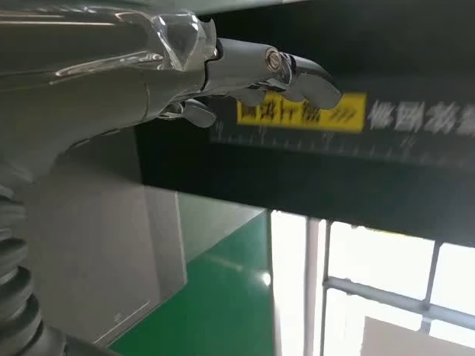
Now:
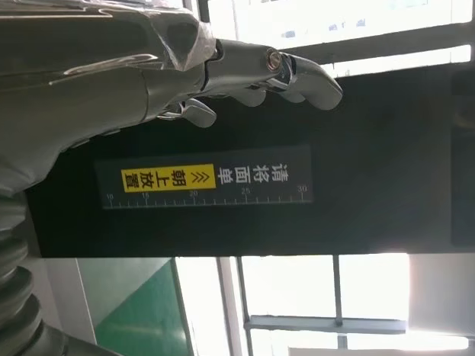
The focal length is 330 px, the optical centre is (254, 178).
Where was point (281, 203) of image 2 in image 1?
[464, 168]
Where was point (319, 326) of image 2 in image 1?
[402, 304]
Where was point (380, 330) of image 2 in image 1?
[474, 328]
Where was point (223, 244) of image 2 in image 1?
[354, 210]
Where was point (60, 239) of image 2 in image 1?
[161, 168]
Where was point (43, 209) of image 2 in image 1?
[148, 131]
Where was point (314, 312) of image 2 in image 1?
[398, 289]
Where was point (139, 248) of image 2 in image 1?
[246, 194]
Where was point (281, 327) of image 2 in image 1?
[361, 294]
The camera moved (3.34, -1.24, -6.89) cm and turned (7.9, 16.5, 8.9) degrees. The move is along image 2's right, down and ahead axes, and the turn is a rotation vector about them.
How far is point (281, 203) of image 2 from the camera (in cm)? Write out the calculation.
Match in image 1: (464, 168)
Lens distortion: small
With the camera's turn undone = (464, 168) rotated by (-7.9, -16.5, -8.9) degrees = (348, 191)
Disparity in x = 348 - 281 = 67 px
Pixels from centre = 348 - 254 = 94 px
Depth = (focal length · move right - pixels from centre · move ahead) / disparity = (330 · 3.34 - 94 · (-6.89)) / 67 = (1102.2 - (-647.66)) / 67 = 1749.86 / 67 = 26.1 cm
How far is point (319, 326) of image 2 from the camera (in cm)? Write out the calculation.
Match in image 1: (402, 304)
Lens distortion: small
With the camera's turn undone = (402, 304) rotated by (-7.9, -16.5, -8.9) degrees = (324, 328)
Disparity in x = 324 - 319 = 5 px, too small to triangulate
Estimated depth ≈ 275.9 cm
